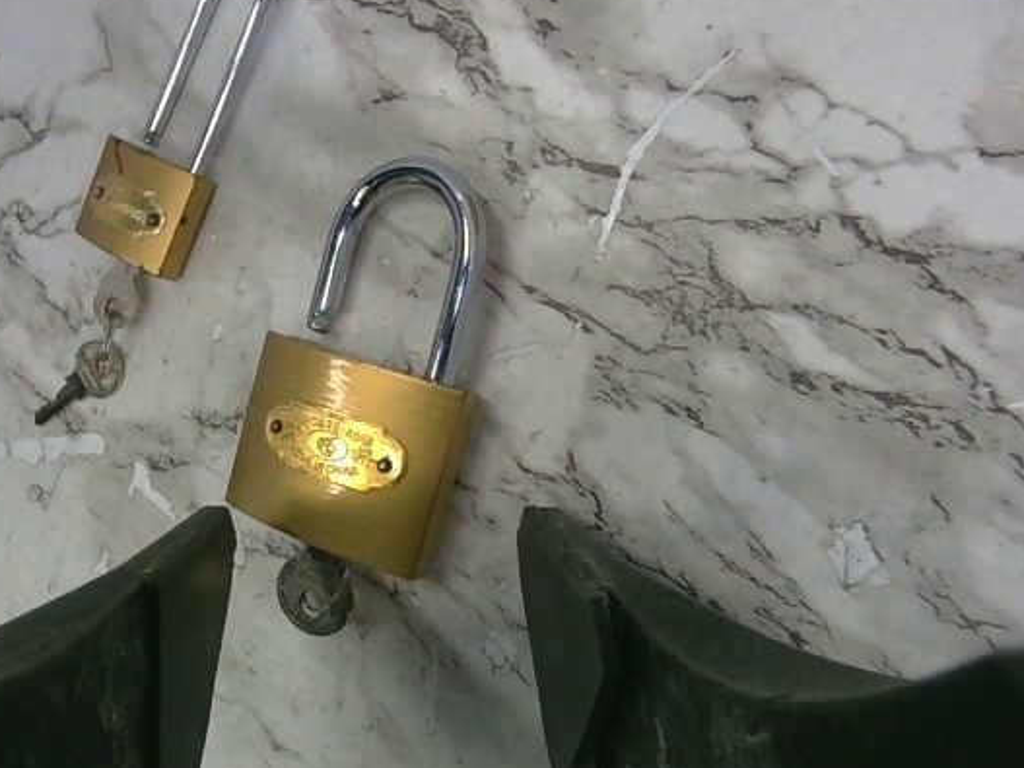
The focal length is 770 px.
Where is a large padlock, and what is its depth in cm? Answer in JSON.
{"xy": [352, 452], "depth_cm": 15.4}
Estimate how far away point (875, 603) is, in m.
0.131
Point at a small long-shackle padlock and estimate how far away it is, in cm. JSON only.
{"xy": [150, 207], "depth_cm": 17.9}
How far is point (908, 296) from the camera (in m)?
0.129
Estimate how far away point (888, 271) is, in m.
0.130
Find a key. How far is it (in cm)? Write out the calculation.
Position in the image: (313, 586)
Edge pixels: (276, 592), (352, 592)
Apparent span = 352 - 276 = 76 px
Actual span ~ 1.8 cm
Distance = focal length * actual span / apparent span = 770 * 1.8 / 76 = 18.2 cm
